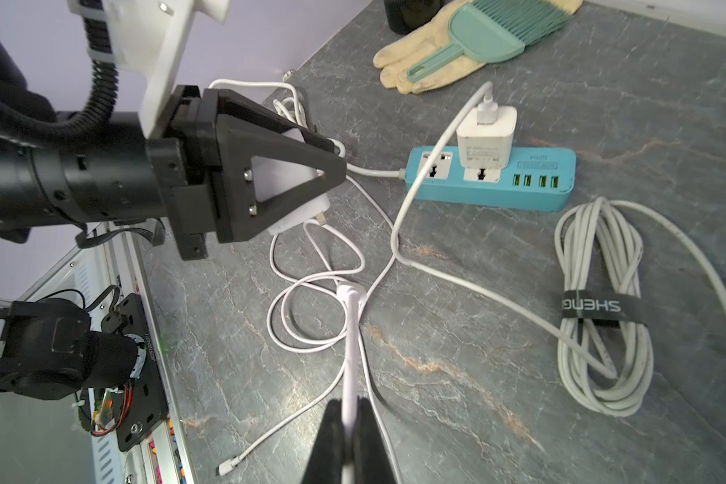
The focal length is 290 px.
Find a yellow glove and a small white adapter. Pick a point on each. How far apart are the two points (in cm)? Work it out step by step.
Yellow glove: at (429, 38), depth: about 42.4 cm
Small white adapter: at (487, 127), depth: about 24.8 cm
Difference in the image plane: about 19.3 cm
Depth difference = 42.4 - 24.8 = 17.6 cm
Straight-line distance = sqrt(difference in the image plane^2 + depth difference^2) = sqrt(19.3^2 + 17.6^2) = 26.1 cm
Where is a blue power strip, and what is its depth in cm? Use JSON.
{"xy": [533, 185], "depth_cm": 27.4}
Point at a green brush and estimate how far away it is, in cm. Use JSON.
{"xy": [493, 27], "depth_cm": 37.5}
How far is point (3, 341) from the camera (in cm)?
27.5
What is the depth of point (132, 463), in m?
0.350
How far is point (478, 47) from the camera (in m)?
0.377
